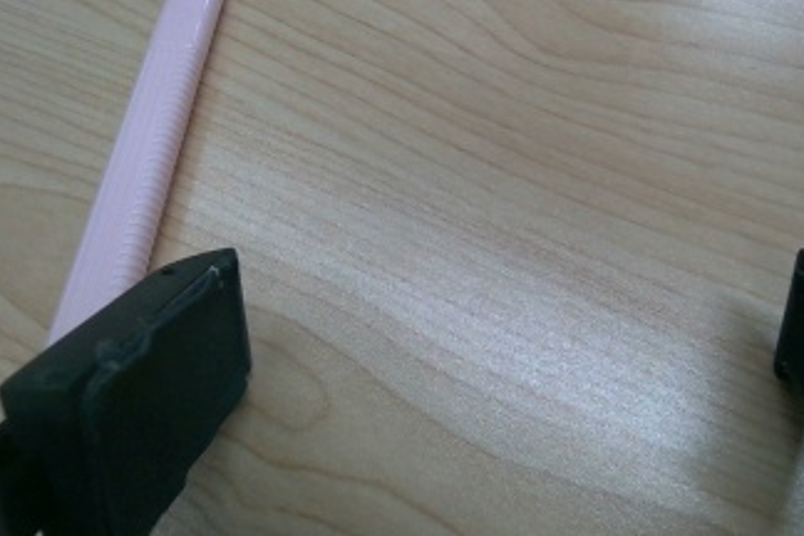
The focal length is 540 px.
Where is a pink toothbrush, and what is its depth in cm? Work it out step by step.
Position in the image: (110, 261)
Edges: (120, 135), (176, 154)
Size in pixels = √((176 − 120)² + (154 − 135)²) = 59 px
Physical size ≈ 1.2 cm
Distance from the camera = focal length × physical size / size in pixels = 540 × 1.2 / 59 = 11.0 cm
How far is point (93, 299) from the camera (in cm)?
9.8
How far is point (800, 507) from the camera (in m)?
0.088
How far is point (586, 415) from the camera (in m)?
0.095
